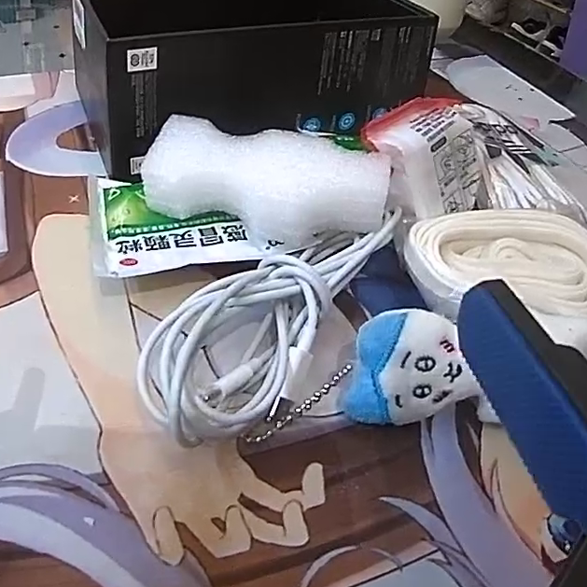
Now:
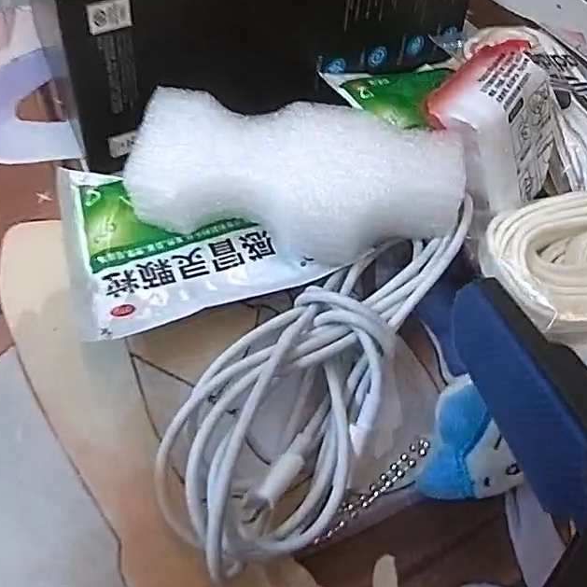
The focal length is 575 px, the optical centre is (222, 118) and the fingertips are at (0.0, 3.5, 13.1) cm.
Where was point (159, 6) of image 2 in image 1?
[178, 58]
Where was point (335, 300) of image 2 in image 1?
[286, 261]
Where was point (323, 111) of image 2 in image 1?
[290, 136]
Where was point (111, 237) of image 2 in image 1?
[125, 218]
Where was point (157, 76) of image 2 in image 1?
[172, 109]
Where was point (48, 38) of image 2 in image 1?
[88, 89]
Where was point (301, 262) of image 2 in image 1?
[266, 246]
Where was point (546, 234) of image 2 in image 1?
[462, 238]
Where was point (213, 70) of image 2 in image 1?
[214, 114]
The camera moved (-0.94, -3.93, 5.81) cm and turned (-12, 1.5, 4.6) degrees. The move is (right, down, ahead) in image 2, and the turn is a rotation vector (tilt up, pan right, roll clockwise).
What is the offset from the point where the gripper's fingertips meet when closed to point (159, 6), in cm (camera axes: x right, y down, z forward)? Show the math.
In image 1: (178, 58)
Lens distortion: small
With the camera's turn undone = (178, 58) rotated by (12, -1.5, -4.6) degrees = (151, -64)
Disparity in y = -64 - 6 = -70 px
Pixels from centre = -64 - 118 = -182 px
Depth = (focal length * move down - pixels from centre * move ahead) / disparity = (575 * (-3.93) - (-182) * 5.81) / (-70) = (-2259.75 - (-1057.42)) / (-70) = -1202.33 / (-70) = 17.2 cm
Right of the camera = (x - centre x) * depth / focal length = (159 - 222) * 17.2 / 575 = -1.9 cm
Down from the camera = (y - centre y) * depth / focal length = (6 - 118) * 17.2 / 575 = -3.4 cm
Offset = (right, down, depth) - fingertips = (-1.9, -3.4, 17.2) - (0.0, 3.5, 13.1) = (-1.9, -6.9, 4.1) cm
Is that point where the fingertips would close? no
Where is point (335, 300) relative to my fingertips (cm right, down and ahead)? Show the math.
In image 1: (286, 261)
Lens distortion: small
With the camera's turn undone = (286, 261) rotated by (12, -1.5, -4.6) degrees = (275, 133)
Disparity in y = 133 - 300 = -167 px
Pixels from centre = 133 - 118 = 15 px
Depth = (focal length * move down - pixels from centre * move ahead) / disparity = (575 * (-3.93) - 15 * 5.81) / (-167) = (-2259.75 - 87.15) / (-167) = -2346.9 / (-167) = 14.1 cm
Right of the camera: about 2.9 cm
Down from the camera: about 4.7 cm
Offset = (right, down, depth) - fingertips = (2.9, 4.7, 14.1) - (0.0, 3.5, 13.1) = (2.9, 1.2, 1.0) cm
Is that point where the fingertips would close? maybe
